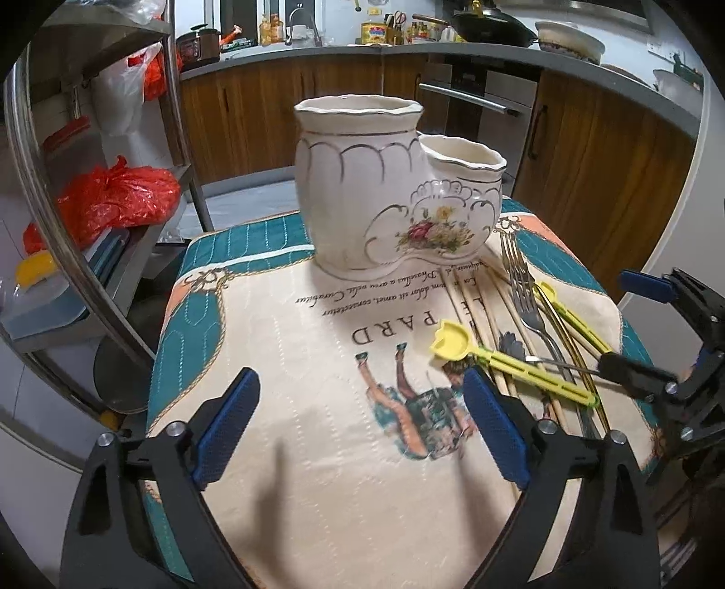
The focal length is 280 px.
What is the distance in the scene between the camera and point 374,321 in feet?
0.640

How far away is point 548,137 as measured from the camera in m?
0.454

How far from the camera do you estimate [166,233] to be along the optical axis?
0.746 metres

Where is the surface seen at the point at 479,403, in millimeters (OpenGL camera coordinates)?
(46, -40, -93)

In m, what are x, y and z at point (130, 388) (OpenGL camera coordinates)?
(-0.367, -0.147, -0.316)

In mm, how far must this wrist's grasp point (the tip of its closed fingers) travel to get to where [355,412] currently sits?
37

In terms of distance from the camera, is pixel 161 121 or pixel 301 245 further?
pixel 161 121

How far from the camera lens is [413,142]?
0.154 m

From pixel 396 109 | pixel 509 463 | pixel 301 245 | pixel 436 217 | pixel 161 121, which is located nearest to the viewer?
pixel 509 463

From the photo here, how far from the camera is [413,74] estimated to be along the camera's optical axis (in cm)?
89.1

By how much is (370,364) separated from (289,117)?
4.898 feet

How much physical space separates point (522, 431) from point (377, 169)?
0.147 metres

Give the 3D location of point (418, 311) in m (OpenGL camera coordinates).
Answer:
(0.043, -0.011, -0.203)

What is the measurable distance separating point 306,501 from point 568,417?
0.572 ft

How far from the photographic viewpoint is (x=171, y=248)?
0.687 meters

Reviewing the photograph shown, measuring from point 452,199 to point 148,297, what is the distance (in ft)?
2.451

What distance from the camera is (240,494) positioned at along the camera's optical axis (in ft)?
0.365

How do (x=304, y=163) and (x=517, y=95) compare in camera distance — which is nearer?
(x=304, y=163)

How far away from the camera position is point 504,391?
0.508 ft

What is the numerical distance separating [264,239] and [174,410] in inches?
6.85

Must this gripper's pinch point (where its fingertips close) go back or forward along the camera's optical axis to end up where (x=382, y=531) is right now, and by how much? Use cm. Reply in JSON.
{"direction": "back", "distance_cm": 2.8}

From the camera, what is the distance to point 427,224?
19.8cm

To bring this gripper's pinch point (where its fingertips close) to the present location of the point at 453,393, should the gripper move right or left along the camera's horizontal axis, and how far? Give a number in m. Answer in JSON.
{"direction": "right", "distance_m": 0.058}

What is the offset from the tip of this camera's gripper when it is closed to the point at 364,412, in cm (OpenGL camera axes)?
(0.4, -3.2, -2.0)

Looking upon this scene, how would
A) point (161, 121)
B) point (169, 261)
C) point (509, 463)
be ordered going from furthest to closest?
point (161, 121)
point (169, 261)
point (509, 463)

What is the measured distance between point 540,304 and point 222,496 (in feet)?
0.894

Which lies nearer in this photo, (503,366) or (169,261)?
(503,366)
